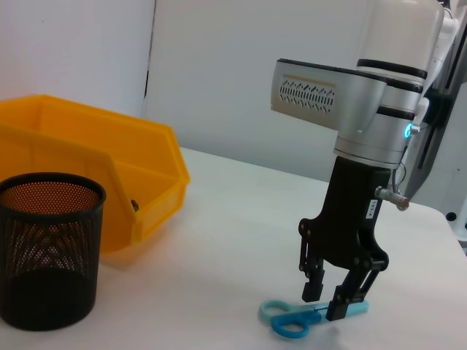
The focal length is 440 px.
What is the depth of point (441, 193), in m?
1.927
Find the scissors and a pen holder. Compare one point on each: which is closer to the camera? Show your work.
Scissors: pixel (290, 321), depth ~ 41.1 cm
Pen holder: pixel (44, 251), depth ~ 33.5 cm
Comparison: 33.5 < 41.1
Closer to the camera: pen holder
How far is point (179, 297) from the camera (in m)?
0.427
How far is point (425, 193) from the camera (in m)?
1.948
